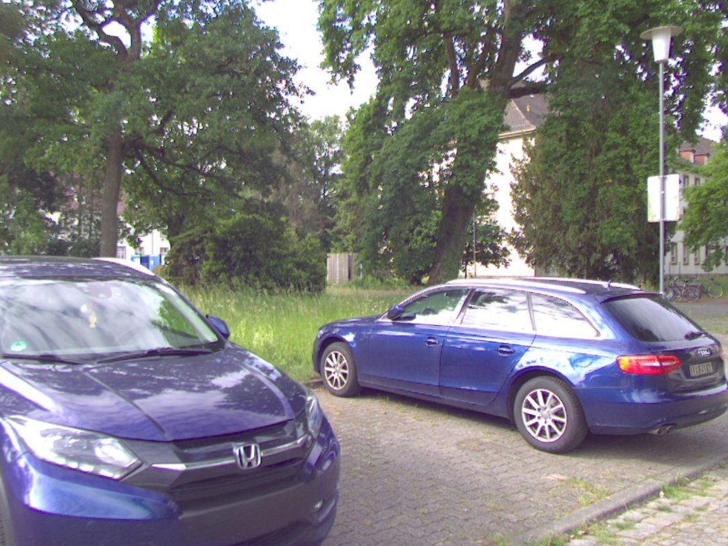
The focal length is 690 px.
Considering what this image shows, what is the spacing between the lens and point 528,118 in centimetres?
5537

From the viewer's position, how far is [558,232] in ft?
140

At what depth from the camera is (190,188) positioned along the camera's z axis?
2893 cm

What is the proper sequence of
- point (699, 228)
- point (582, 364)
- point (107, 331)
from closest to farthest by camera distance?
point (107, 331), point (582, 364), point (699, 228)

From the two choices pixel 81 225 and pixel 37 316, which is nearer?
pixel 37 316

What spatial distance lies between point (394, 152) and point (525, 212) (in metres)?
21.0

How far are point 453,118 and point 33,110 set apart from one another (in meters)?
12.9

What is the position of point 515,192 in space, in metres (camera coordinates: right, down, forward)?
(9.71, -5.02, 45.64)

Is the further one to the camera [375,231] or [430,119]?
[375,231]

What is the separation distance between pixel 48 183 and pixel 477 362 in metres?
43.2

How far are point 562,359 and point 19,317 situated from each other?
4535 millimetres

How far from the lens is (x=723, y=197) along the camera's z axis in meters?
51.6

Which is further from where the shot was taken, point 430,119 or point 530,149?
point 530,149

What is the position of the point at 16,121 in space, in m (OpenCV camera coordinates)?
(-10.98, -4.62, 20.58)

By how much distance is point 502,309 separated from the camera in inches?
281

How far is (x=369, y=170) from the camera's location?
1210 inches

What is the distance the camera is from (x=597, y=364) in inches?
229

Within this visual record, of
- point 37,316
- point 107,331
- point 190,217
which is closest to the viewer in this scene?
point 107,331

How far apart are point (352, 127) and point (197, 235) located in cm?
883

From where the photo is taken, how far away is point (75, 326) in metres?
5.57

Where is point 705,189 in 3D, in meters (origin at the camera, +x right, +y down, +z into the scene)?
(24.38, -5.84, 52.18)

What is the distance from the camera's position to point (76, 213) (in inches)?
1678

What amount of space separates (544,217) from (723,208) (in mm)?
15563
